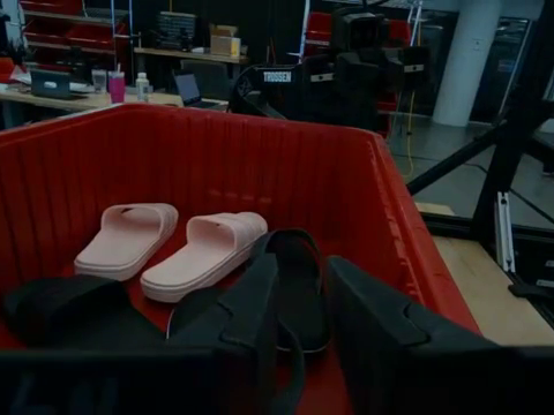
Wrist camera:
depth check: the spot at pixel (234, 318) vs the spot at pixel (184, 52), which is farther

The spot at pixel (184, 52).

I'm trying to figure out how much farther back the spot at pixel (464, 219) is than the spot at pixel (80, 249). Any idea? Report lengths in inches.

10.3 inches.

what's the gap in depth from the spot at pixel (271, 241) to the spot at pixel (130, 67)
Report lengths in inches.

153.0 inches.

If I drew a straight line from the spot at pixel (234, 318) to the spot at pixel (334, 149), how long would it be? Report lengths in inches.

22.2 inches.

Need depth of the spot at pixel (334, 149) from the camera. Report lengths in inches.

24.1 inches.

